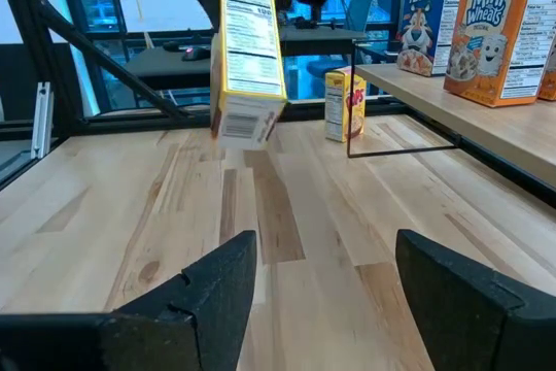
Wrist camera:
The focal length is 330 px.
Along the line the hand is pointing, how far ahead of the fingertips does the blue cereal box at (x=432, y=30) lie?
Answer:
About 12.7 inches
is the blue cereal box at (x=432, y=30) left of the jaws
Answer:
No
